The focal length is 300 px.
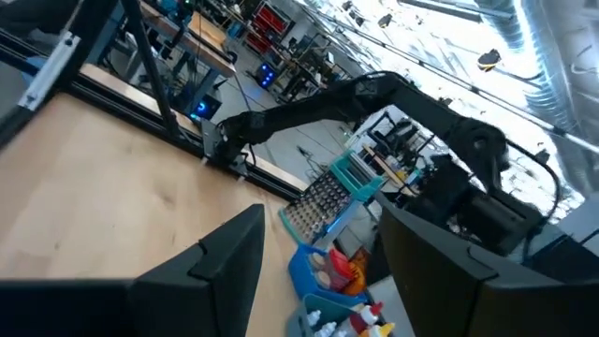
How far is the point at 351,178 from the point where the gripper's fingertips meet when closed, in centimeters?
63.4

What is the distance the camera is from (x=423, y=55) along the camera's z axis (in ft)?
16.245

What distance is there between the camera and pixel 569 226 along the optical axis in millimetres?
3688

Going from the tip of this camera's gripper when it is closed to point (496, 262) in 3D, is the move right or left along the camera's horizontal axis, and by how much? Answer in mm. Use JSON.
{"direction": "right", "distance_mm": 33}

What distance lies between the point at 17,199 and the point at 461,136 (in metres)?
0.563

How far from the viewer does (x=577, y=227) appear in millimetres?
3610

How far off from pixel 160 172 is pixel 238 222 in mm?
551

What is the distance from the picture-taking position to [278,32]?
5.012 metres

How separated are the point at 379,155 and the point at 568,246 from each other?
2251 mm

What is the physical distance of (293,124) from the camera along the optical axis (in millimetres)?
660

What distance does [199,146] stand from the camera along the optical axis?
2.352 feet

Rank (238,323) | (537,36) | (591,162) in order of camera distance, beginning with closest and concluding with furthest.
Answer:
(238,323) → (537,36) → (591,162)

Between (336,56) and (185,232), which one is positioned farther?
(336,56)

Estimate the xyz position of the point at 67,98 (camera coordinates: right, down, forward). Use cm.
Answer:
(-43.0, -12.6, 56.2)

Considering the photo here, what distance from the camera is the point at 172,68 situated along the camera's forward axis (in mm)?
2736

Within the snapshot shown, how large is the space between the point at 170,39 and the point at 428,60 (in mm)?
4401

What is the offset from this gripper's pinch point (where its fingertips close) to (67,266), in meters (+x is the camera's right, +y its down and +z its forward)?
(-0.266, 0.092, 0.225)

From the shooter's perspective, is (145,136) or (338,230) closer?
(145,136)

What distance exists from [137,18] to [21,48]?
8.43 inches

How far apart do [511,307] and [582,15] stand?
4082 millimetres

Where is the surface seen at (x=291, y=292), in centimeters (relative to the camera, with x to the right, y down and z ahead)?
(-1.3, 23.6, 56.8)

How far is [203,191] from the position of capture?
2.061ft

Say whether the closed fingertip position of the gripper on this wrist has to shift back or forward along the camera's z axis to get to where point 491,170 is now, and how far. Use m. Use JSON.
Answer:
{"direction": "forward", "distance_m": 0.271}

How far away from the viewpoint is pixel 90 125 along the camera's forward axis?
0.544 m

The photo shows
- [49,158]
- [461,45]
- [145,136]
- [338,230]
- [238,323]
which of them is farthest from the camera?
[461,45]

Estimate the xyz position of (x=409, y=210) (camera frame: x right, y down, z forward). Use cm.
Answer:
(15.8, 6.2, 43.2)

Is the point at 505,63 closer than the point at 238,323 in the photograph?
No
